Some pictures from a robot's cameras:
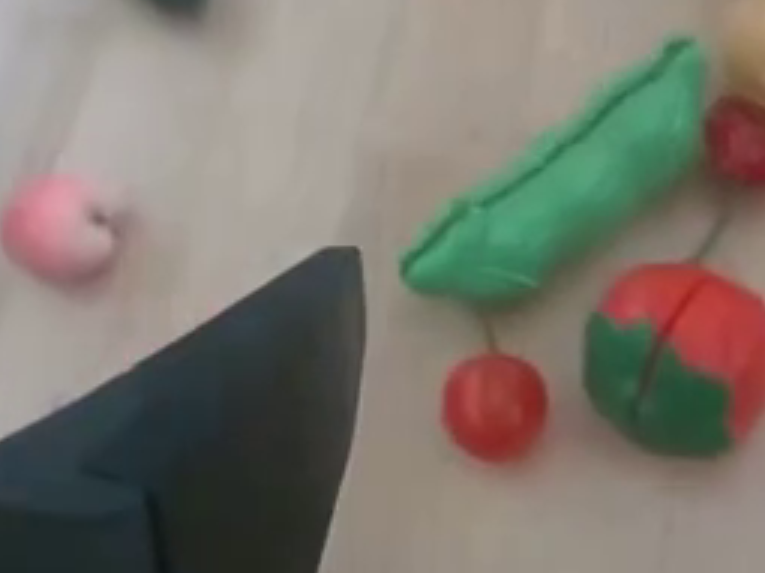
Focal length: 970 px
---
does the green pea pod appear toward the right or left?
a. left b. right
b.
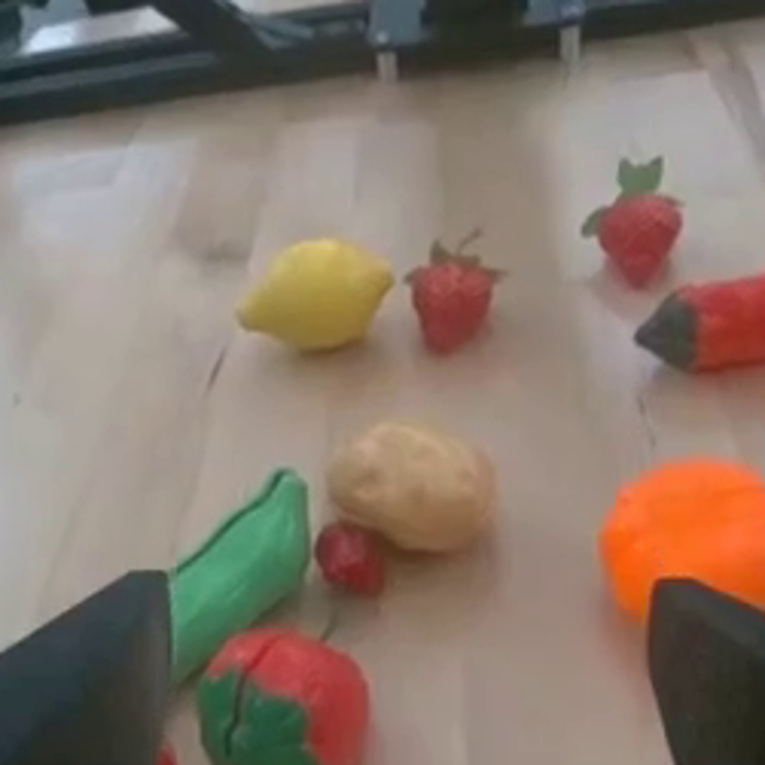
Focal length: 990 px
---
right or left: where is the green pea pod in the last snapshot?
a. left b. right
a.
